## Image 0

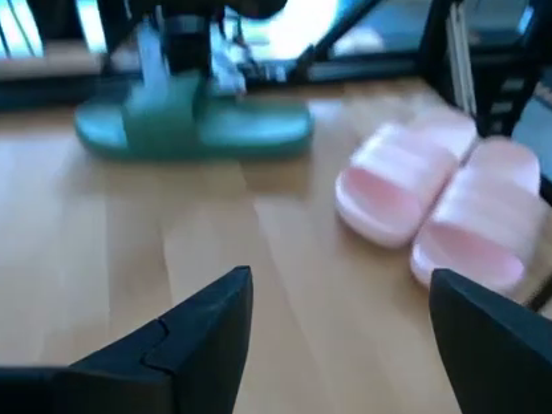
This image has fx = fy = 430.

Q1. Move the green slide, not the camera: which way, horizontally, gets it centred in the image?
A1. right

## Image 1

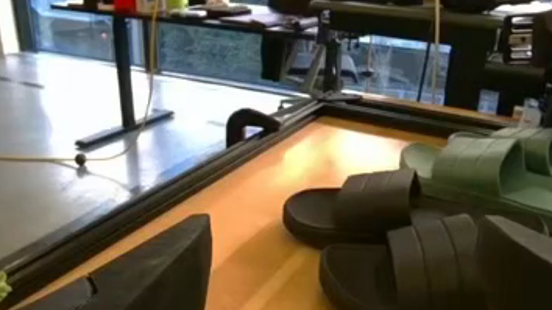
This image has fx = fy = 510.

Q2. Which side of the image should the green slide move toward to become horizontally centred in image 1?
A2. left

